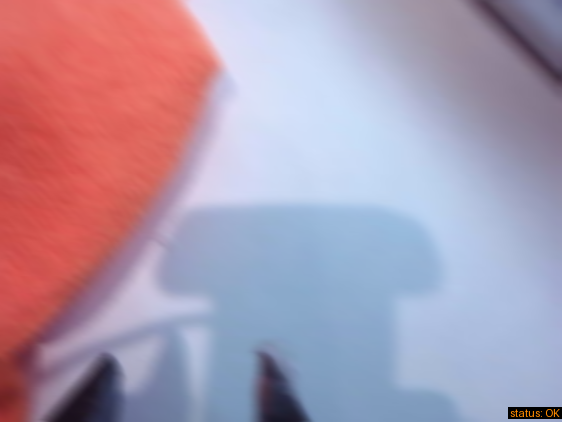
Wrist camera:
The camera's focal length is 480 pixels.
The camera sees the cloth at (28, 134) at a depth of 11.2 centimetres.
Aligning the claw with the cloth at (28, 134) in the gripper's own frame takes 4.0 centimetres left and 3.1 centimetres up.
